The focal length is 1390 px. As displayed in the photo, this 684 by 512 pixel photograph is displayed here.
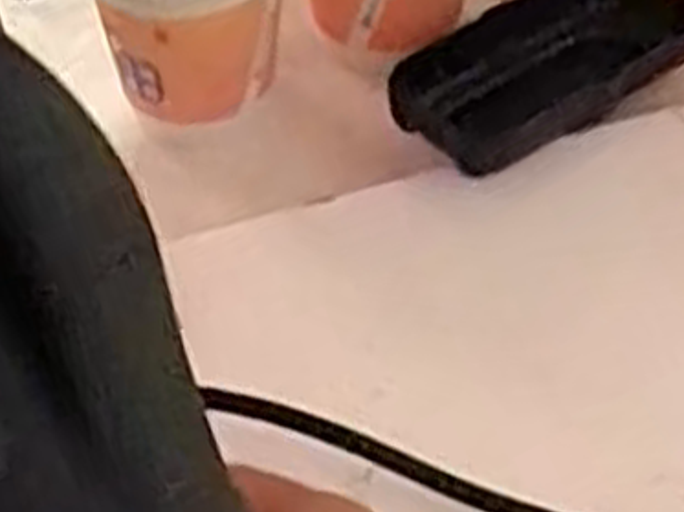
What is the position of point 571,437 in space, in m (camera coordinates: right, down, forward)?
(0.061, 0.049, 0.379)

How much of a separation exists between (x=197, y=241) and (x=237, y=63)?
0.062 meters

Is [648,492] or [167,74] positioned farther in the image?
[167,74]

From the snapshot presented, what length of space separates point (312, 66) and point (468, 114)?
0.230ft

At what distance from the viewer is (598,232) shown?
1.413 feet

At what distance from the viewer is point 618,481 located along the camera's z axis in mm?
370

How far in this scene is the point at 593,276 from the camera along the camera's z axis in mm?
419

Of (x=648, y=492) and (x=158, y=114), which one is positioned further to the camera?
(x=158, y=114)

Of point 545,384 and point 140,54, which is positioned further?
point 140,54

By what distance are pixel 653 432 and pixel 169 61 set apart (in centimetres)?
18.7

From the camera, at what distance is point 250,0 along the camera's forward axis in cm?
43.4

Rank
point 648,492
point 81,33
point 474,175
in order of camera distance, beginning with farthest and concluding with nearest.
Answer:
point 81,33 → point 474,175 → point 648,492

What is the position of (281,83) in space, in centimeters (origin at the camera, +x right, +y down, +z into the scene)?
(-2.1, -6.1, 48.8)

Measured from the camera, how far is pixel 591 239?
429mm

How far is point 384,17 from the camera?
48.0 cm

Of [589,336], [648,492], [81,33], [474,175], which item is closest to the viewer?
[648,492]

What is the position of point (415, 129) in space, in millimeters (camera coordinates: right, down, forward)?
(24, -42, 458)

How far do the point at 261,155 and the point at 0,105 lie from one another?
33.5cm

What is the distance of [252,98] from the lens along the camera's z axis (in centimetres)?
46.3

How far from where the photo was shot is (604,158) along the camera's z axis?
45.0 centimetres

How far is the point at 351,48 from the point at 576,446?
0.585ft

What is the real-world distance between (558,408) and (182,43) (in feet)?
0.532

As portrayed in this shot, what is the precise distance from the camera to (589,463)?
373 millimetres
